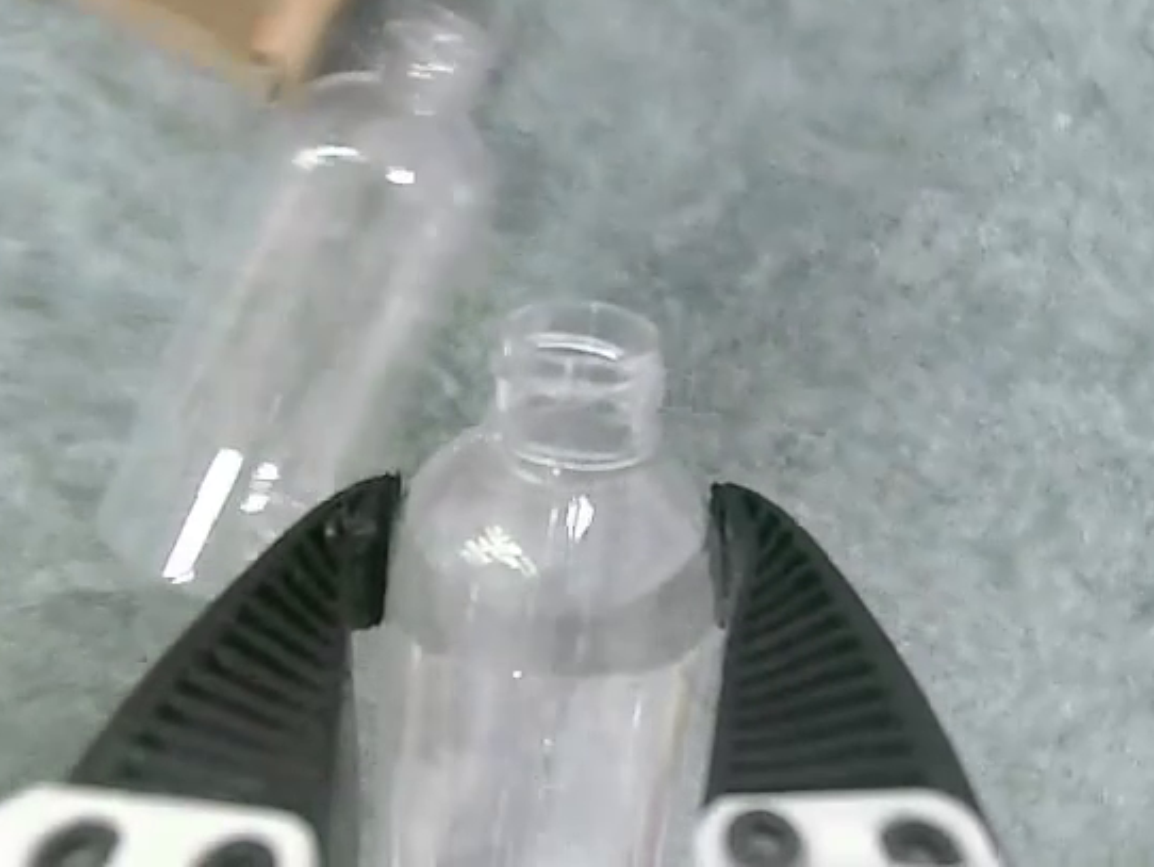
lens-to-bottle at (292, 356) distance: 20.1 cm.
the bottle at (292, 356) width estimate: 4.2 cm.
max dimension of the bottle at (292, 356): 13.2 cm.
